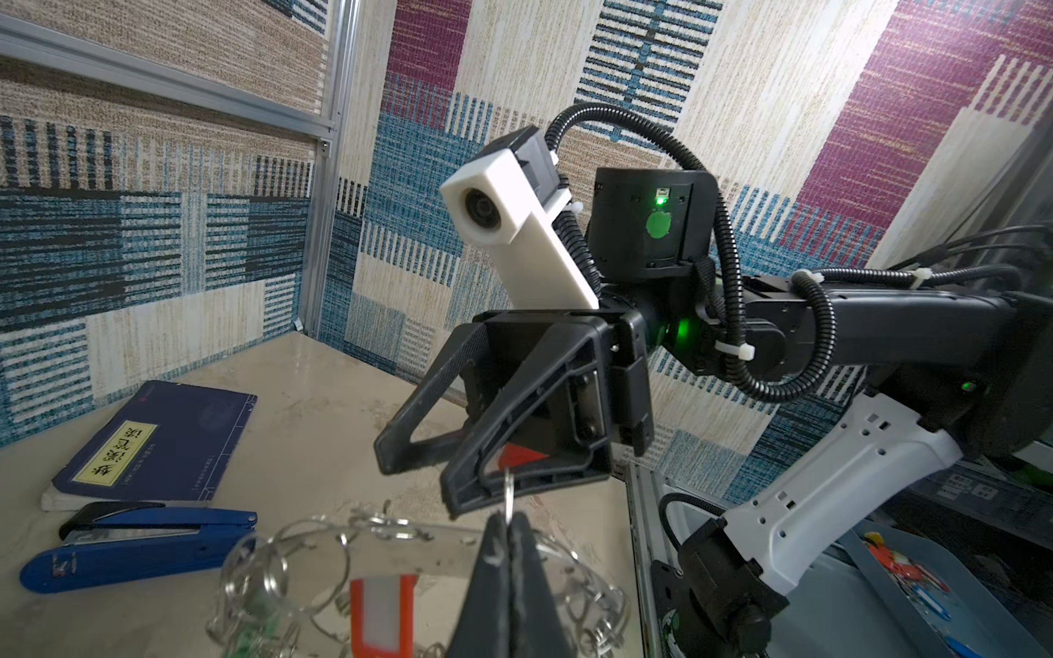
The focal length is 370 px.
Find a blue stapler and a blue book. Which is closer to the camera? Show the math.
Blue stapler: pixel (122, 540), depth ≈ 32.4 cm
Blue book: pixel (159, 453), depth ≈ 42.2 cm
Comparison: 32.4 < 42.2
Closer to the camera: blue stapler
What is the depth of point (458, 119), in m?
0.639
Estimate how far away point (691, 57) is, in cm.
53.3
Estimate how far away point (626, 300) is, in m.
0.226
